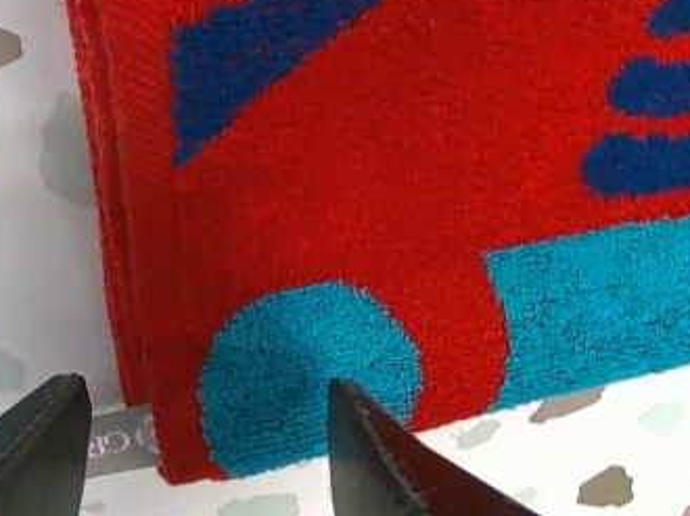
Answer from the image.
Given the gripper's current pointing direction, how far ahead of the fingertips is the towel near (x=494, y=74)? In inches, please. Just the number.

1.5

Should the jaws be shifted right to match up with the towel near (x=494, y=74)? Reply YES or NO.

YES

